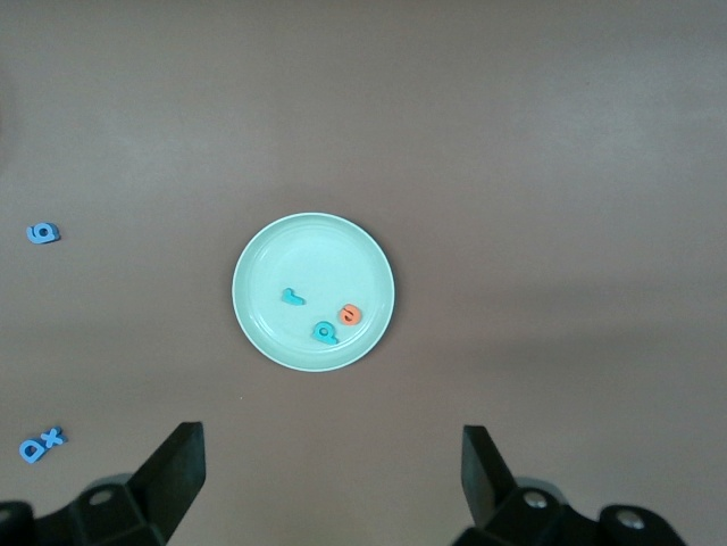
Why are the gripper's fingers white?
The gripper's fingers are actually black.
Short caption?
Toy letters on and around a plate
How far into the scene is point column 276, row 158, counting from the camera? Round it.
54 centimetres.
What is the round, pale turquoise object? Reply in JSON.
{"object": "plate"}
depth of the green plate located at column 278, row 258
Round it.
55 centimetres.
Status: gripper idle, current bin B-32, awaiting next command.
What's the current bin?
Bin B-32
